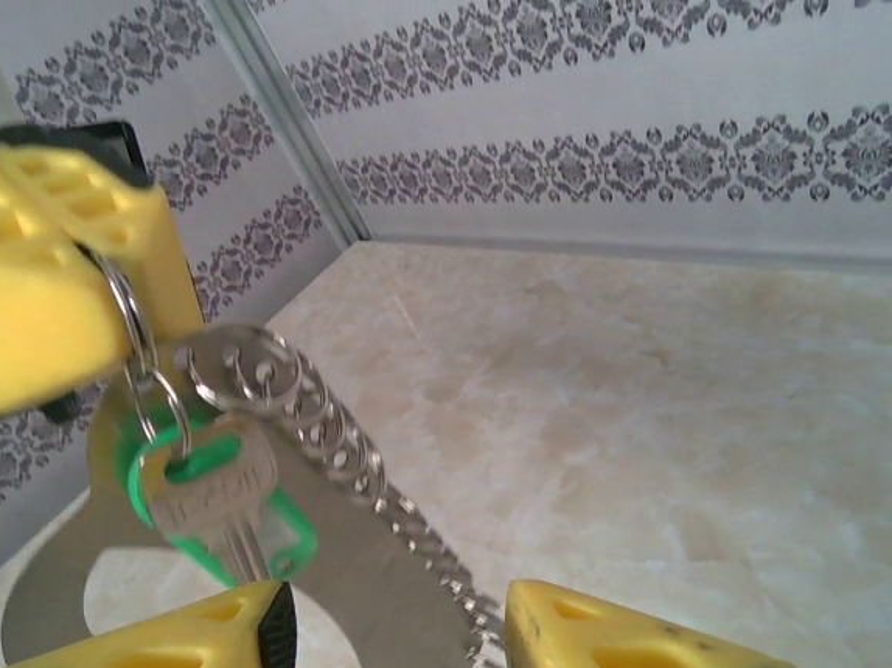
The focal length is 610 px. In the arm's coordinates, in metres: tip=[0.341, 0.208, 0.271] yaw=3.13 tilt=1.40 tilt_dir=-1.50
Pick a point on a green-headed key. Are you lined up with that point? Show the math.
Green-headed key: pixel (216, 497)
Where the gripper would land if lowered straight down: below the picture
Gap right in the picture ~ -0.037 m
Gap up in the picture ~ 0.033 m
Picture right, in the arm's axes = (cos(yaw), sin(yaw)) = (cos(3.13), sin(3.13)) = (-1.000, 0.012)
Picture up, in the arm's axes = (-sin(yaw), cos(yaw)) = (-0.012, -1.000)
Move = gap right * picture right + gap up * picture up = -0.037 * (-1.000, 0.012) + 0.033 * (-0.012, -1.000) = (0.037, -0.033) m
New position = tip + move = (0.341, 0.208) + (0.037, -0.033) = (0.378, 0.175) m
Distance to move = sqrt(0.037**2 + (-0.033)**2) = 0.050 m
Lined up (within 0.02 m)? 0.050 >= 0.02, so no
